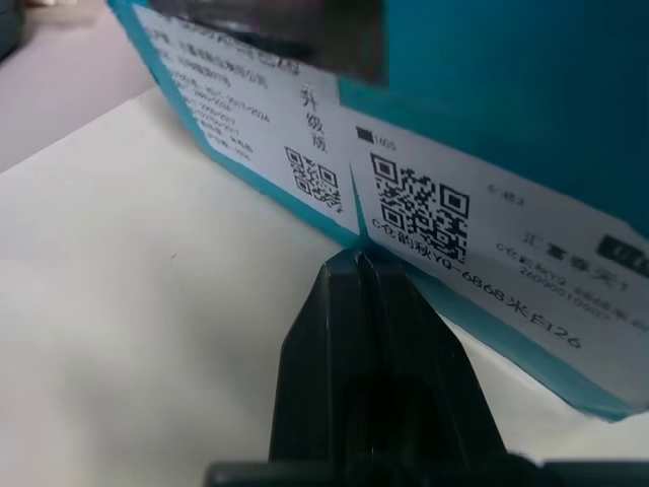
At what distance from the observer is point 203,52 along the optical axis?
76mm

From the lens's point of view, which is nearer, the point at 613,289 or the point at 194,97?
the point at 613,289

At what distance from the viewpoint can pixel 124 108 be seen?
0.148 metres

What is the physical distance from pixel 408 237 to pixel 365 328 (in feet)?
0.067

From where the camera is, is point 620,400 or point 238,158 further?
point 238,158

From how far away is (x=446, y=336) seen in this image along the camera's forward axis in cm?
6.7

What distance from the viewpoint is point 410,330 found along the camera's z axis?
2.59 inches

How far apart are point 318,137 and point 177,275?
58mm

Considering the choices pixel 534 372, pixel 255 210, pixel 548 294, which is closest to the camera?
pixel 548 294

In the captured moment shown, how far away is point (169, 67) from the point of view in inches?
3.60

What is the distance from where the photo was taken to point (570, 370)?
0.245 ft

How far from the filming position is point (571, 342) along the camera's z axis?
2.65 inches

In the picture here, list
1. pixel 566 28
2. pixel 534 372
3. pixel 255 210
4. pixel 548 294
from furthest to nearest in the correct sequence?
pixel 255 210 → pixel 534 372 → pixel 548 294 → pixel 566 28

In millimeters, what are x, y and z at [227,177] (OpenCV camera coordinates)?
(-30, -21, 123)

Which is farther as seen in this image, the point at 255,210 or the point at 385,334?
the point at 255,210

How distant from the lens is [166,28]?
0.261ft

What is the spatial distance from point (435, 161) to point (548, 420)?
0.227 ft

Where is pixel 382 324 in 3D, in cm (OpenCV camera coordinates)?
(1.0, 1.3, 6.7)

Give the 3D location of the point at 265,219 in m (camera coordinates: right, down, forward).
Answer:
(-0.017, -0.007, 0.113)

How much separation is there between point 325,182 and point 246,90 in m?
0.023

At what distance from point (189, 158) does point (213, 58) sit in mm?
59

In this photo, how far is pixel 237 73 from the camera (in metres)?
0.074
